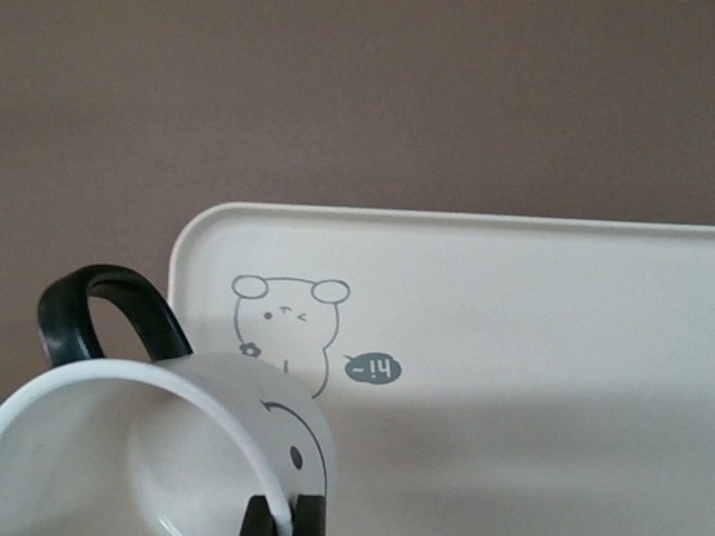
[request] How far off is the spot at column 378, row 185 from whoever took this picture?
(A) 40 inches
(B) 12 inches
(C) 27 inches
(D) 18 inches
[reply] (B) 12 inches
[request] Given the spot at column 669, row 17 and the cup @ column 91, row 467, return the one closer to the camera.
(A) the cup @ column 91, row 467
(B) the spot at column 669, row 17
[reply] (A) the cup @ column 91, row 467
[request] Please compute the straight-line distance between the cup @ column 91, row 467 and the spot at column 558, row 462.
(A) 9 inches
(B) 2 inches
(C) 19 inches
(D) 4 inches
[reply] (A) 9 inches
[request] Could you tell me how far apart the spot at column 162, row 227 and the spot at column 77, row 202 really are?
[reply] 2 inches
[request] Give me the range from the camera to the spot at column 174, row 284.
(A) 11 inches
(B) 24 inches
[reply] (A) 11 inches
